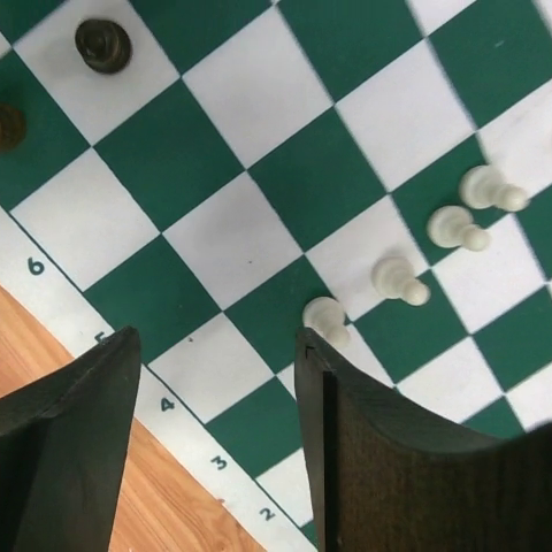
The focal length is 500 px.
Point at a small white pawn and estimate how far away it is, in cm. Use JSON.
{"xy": [452, 229], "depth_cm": 18.4}
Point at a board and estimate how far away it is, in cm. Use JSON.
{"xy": [205, 194], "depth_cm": 17.2}
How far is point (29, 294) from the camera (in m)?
0.177
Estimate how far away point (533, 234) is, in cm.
19.2
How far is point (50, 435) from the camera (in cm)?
7.6
